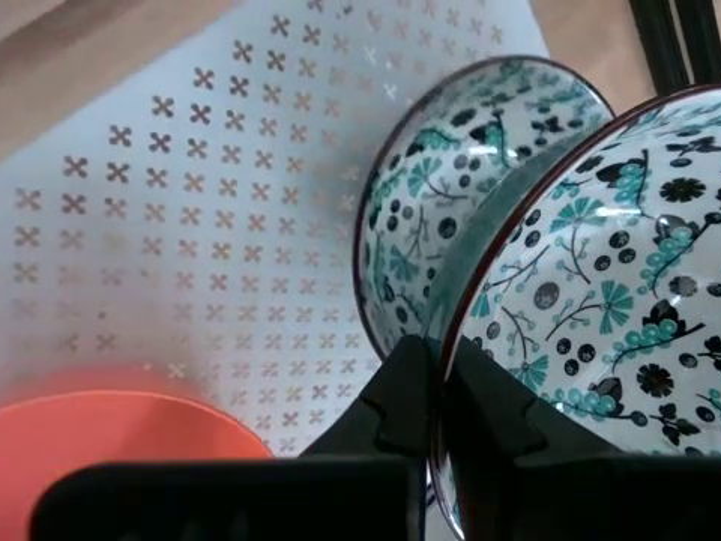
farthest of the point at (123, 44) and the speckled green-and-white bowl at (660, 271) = the point at (123, 44)
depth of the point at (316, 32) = 172 millimetres
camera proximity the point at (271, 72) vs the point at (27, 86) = the point at (271, 72)
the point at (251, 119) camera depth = 170 millimetres
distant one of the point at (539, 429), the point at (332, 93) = the point at (332, 93)
